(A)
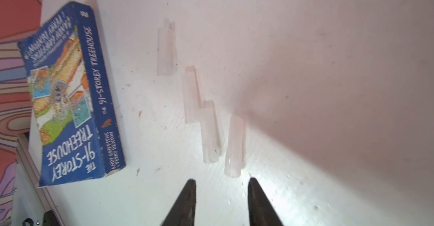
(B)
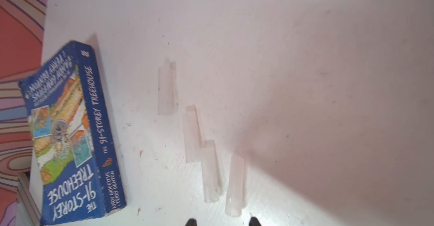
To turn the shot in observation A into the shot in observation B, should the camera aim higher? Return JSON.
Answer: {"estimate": "yes"}
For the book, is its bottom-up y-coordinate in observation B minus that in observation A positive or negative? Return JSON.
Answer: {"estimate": "negative"}
